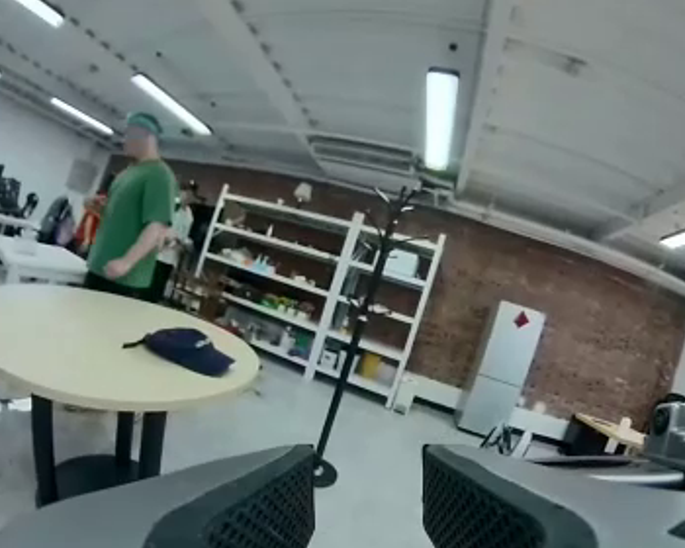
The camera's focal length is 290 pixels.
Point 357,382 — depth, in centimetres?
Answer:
310.8 cm
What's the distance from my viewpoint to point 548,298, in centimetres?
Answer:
323.4 cm
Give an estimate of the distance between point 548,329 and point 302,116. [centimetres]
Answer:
393.1 cm
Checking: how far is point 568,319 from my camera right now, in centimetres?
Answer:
312.2 cm
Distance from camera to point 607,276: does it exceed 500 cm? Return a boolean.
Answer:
False
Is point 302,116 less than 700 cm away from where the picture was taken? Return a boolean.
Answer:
True
